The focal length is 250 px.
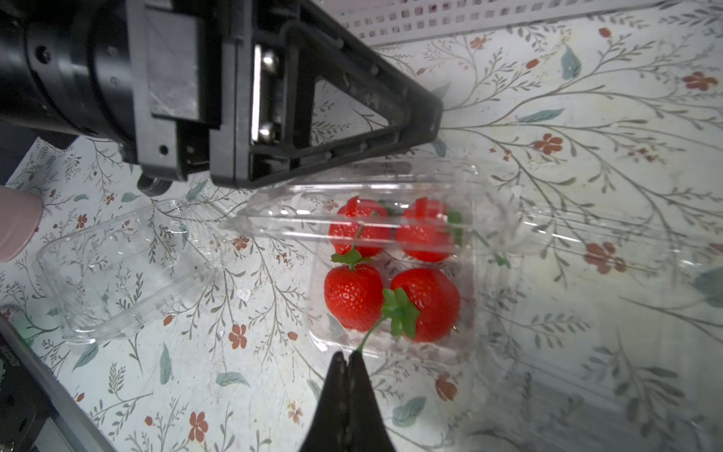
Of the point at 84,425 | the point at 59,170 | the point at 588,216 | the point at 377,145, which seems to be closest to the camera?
the point at 377,145

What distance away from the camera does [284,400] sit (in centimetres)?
17.6

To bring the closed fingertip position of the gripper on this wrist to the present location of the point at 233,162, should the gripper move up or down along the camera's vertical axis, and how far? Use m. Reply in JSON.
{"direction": "up", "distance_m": 0.070}

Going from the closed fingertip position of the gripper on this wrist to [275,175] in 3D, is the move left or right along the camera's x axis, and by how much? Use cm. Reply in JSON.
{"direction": "left", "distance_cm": 2.9}

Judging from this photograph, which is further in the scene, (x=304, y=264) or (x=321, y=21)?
(x=304, y=264)

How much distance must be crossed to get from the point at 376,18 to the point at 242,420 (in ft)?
1.022

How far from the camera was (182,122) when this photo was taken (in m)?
0.083

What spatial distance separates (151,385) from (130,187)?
8.39 inches

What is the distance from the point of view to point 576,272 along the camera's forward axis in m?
0.149

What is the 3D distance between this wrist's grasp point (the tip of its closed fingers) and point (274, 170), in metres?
0.075

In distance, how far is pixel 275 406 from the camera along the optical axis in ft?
0.579

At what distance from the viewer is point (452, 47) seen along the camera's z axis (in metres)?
0.226

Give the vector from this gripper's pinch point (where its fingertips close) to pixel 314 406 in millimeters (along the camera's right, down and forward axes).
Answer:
(-24, 64, 74)

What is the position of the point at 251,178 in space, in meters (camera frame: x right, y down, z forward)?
(-0.036, -0.015, 0.092)

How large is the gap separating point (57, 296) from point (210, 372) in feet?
0.763

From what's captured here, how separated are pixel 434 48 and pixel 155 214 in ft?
1.060

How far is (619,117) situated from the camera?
168mm

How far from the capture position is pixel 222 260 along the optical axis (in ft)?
0.752

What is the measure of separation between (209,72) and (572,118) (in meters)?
0.224

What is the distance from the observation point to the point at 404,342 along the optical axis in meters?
0.165

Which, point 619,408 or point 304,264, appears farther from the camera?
point 304,264

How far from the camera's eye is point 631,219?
14.9 cm

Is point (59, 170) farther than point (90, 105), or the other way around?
point (59, 170)

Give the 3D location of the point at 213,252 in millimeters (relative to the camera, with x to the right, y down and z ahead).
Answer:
(-126, 27, 235)

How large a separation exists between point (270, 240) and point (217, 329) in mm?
79

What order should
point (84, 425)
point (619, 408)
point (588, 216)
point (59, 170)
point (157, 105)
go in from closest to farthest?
1. point (157, 105)
2. point (619, 408)
3. point (588, 216)
4. point (84, 425)
5. point (59, 170)

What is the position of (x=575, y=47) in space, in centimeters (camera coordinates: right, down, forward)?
(17.2, -12.3, 19.2)
